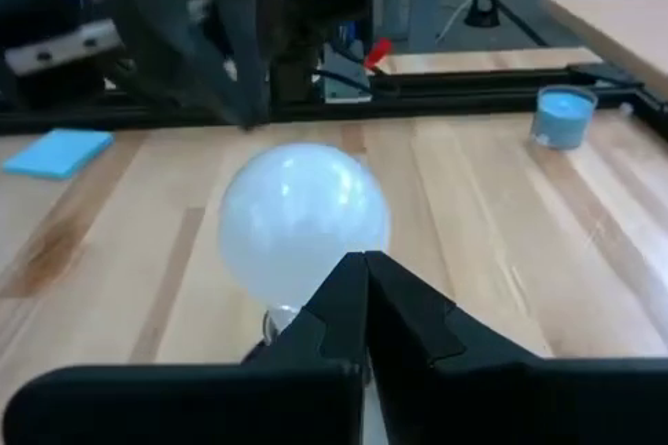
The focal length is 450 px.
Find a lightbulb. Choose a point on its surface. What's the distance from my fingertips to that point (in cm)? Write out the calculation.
Where the fingertips would meet: at (377, 270), depth ~ 10.9 cm
Lightbulb: at (303, 208), depth ~ 13.4 cm
Forward = object depth - fingertip depth = 13.4 - 10.9 = 2.5 cm
Right of the fingertips ~ -2.0 cm
Down from the fingertips ~ -1.4 cm
Total distance = sqrt(forward**2 + right**2 + down**2) = sqrt(2.5**2 + (-2.0)**2 + (-1.4)**2) = 3.5 cm
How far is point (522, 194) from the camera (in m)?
0.37
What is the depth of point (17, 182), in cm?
41.7
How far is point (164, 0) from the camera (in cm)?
17.9
